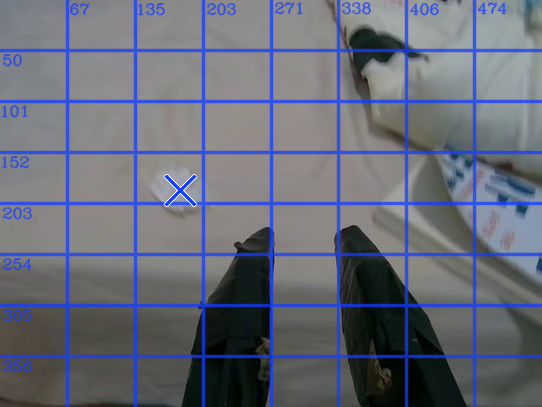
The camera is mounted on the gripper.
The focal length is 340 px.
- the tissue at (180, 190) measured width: 5.2 centimeters
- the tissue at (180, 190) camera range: 34.9 centimeters
